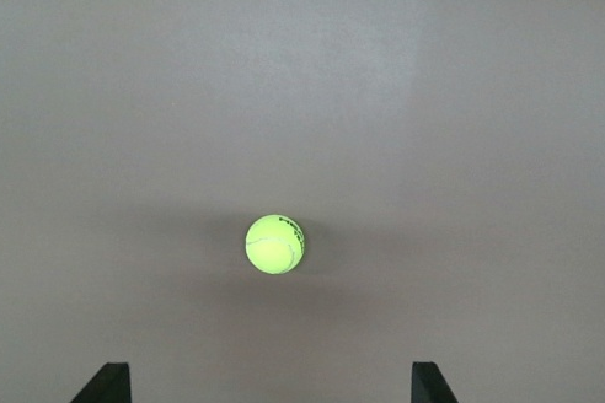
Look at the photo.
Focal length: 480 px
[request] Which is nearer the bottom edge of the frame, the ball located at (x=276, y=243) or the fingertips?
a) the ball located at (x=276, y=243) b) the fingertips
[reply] b) the fingertips
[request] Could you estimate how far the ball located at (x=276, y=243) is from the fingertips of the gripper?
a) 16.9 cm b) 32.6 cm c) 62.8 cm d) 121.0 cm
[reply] b) 32.6 cm
